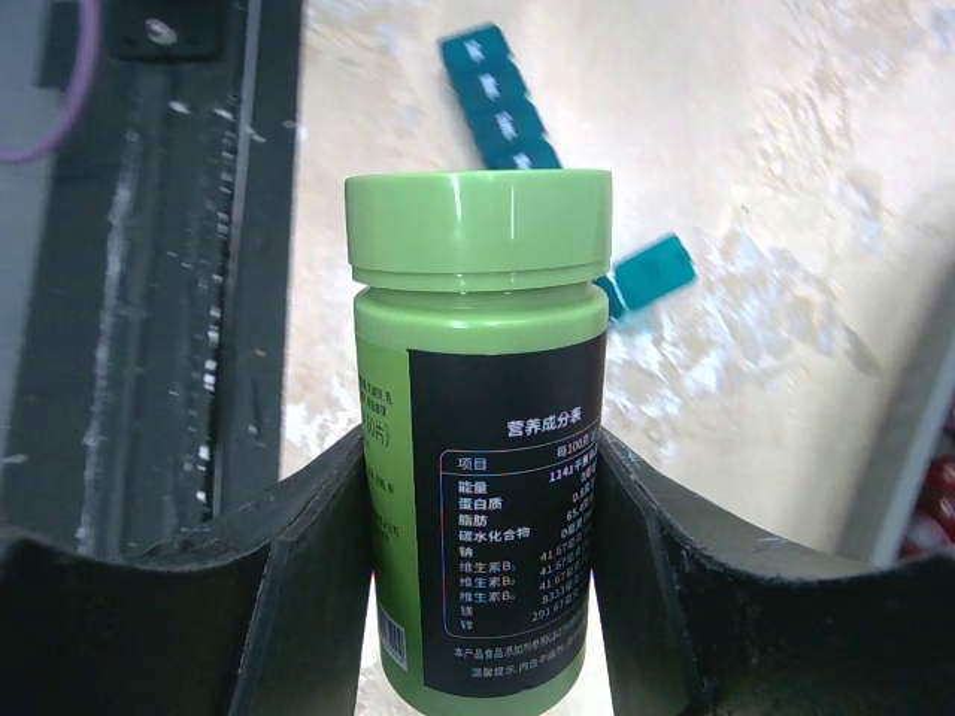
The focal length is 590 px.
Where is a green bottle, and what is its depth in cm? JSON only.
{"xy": [482, 312], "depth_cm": 9.2}
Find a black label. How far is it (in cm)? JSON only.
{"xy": [505, 425], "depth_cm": 9.7}
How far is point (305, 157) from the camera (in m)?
0.364
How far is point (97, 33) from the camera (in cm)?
37.5
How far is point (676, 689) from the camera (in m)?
0.076
